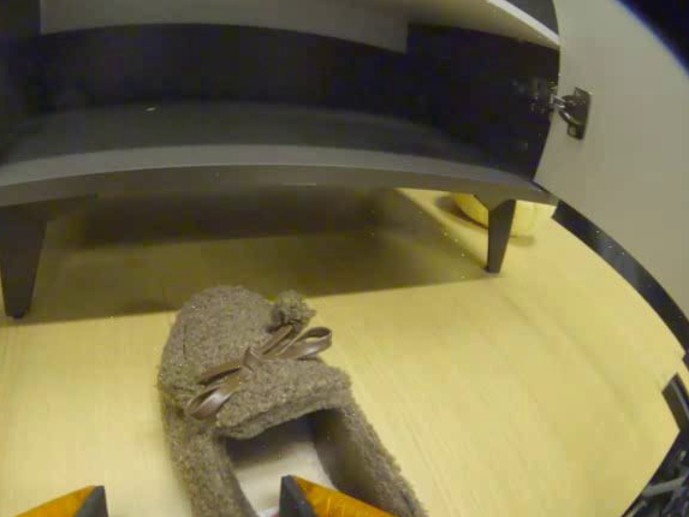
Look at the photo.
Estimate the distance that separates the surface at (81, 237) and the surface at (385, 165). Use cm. They're about 29.3 cm apart.
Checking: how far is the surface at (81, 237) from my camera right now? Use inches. That's 12.3 in.
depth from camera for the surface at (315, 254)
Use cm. About 36.7 cm.
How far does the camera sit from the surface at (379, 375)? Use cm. The depth is 25.6 cm.
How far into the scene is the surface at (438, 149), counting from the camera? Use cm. That's 37.6 cm.
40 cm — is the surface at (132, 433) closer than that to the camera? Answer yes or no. Yes
